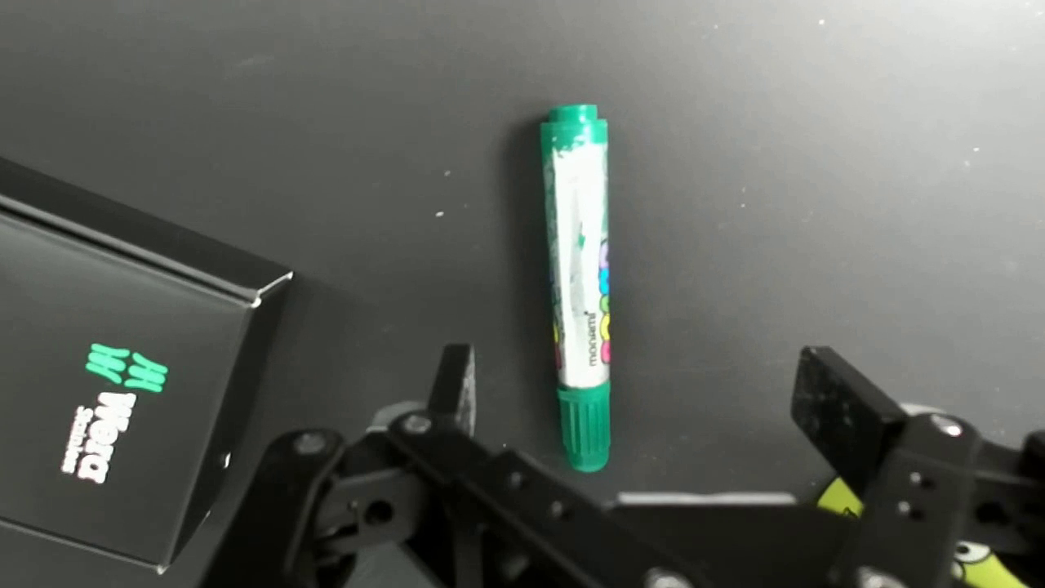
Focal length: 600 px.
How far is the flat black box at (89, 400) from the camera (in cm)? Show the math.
Physical size: about 10.0 cm
Edges: (47, 537), (147, 214)
Size in pixels = sqrt((147 - 47)^2 + (537 - 214)^2) = 338 px
Depth = focal length * physical size / size in pixels = 600 * 10.0 / 338 = 17.8 cm
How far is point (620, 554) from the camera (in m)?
0.074
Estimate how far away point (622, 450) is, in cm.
21.9
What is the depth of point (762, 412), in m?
0.218
